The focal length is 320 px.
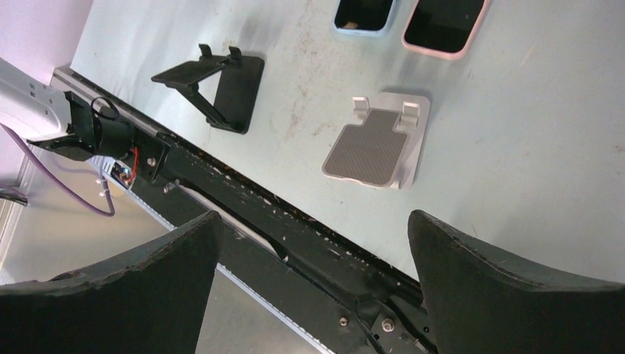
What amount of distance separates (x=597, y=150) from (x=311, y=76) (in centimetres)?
32.2

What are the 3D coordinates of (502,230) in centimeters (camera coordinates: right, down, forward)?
(19.3, 5.5, 32.5)

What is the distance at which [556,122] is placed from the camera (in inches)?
12.29

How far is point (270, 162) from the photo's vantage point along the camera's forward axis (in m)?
0.447

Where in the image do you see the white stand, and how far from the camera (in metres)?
(376, 144), 0.289 metres

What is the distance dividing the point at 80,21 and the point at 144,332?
85.2 cm

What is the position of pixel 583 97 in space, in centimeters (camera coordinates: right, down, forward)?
(26.0, -7.7, 30.4)

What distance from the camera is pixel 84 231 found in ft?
2.003

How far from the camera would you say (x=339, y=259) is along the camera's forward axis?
1.291ft

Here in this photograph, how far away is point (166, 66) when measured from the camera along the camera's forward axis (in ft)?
1.797

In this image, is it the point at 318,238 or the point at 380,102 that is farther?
the point at 318,238

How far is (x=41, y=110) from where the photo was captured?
381 mm

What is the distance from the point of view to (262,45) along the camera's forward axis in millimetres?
465

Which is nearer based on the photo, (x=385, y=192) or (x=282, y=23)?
(x=385, y=192)

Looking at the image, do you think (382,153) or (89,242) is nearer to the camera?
(382,153)

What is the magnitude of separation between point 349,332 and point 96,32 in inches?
28.87

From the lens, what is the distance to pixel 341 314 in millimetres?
384

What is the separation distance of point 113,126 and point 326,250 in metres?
0.406
